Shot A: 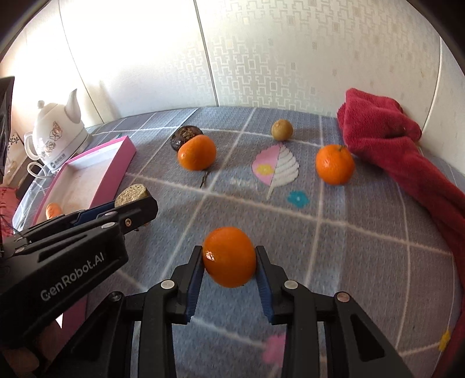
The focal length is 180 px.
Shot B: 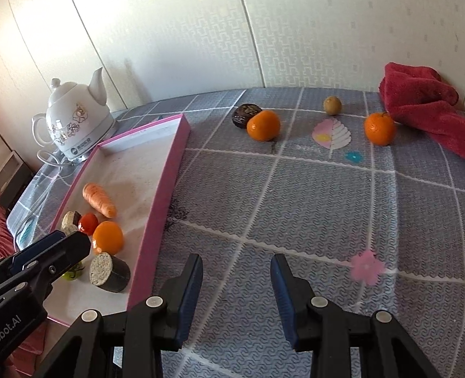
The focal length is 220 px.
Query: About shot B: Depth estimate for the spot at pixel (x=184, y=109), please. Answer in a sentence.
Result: Looking through the camera, the spot at pixel (x=184, y=109) is about 0.390 metres away.
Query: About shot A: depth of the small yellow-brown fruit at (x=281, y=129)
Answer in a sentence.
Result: The camera is separated from the small yellow-brown fruit at (x=281, y=129) by 0.184 metres.
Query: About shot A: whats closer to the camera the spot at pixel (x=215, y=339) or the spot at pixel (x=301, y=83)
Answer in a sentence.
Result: Of the two, the spot at pixel (x=215, y=339) and the spot at pixel (x=301, y=83), the one nearest the camera is the spot at pixel (x=215, y=339).
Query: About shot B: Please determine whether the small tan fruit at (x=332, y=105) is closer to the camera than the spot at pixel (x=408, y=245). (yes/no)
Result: no
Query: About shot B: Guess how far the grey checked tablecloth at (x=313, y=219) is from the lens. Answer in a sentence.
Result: The grey checked tablecloth at (x=313, y=219) sits 0.178 metres from the camera.
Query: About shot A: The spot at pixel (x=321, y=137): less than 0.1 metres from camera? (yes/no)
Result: no
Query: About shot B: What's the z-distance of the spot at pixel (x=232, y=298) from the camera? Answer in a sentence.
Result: Measured from the camera, the spot at pixel (x=232, y=298) is 0.152 metres away.
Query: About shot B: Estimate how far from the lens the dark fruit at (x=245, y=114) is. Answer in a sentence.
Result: From where the picture was taken, the dark fruit at (x=245, y=114) is about 0.277 metres away.
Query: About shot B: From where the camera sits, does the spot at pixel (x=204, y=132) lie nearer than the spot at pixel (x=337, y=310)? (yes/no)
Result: no
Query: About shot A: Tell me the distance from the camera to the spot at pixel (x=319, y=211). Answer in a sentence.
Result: The camera is separated from the spot at pixel (x=319, y=211) by 0.139 metres.
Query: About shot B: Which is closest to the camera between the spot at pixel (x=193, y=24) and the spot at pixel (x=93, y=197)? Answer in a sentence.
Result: Depth-wise, of the spot at pixel (x=193, y=24) and the spot at pixel (x=93, y=197), the nearer is the spot at pixel (x=93, y=197).
